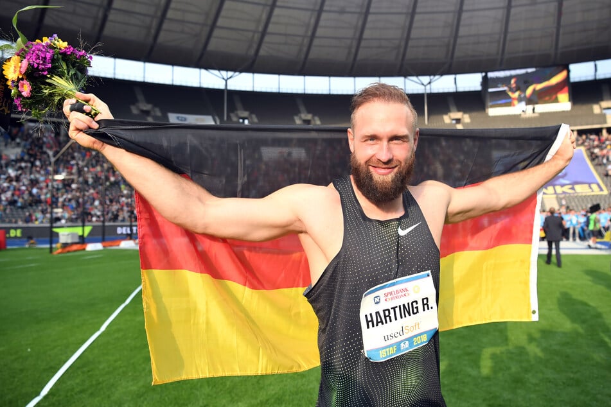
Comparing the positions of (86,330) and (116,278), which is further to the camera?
(116,278)

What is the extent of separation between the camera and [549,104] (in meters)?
34.4

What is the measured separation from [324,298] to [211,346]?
0.95 m

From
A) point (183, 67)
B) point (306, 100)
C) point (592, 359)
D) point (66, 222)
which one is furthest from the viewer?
point (306, 100)

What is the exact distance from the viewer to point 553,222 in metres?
11.8

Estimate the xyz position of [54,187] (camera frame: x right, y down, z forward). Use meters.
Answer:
(-17.57, -1.15, 27.97)

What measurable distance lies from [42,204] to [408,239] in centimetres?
3013

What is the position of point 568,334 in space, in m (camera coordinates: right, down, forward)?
(3.89, 1.95, 5.91)

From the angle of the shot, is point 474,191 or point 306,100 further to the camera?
point 306,100

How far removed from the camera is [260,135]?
2.47 metres

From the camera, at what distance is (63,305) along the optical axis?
8.18 m

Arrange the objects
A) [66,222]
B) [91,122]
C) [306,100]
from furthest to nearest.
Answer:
[306,100], [66,222], [91,122]

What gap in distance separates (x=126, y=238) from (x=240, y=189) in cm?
2409

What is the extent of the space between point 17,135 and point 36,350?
30.8 meters

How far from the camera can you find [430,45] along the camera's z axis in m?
30.0

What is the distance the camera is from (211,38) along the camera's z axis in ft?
90.0

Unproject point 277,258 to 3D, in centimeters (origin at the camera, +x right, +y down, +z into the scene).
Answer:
(-19, 37, 268)

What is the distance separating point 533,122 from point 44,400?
3971 cm

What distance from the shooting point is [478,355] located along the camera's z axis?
5.25 m

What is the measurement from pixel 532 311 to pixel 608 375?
269cm

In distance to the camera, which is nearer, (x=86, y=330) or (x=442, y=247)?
(x=442, y=247)

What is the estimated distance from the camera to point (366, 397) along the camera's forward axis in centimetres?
185

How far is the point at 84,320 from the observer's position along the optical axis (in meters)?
7.07
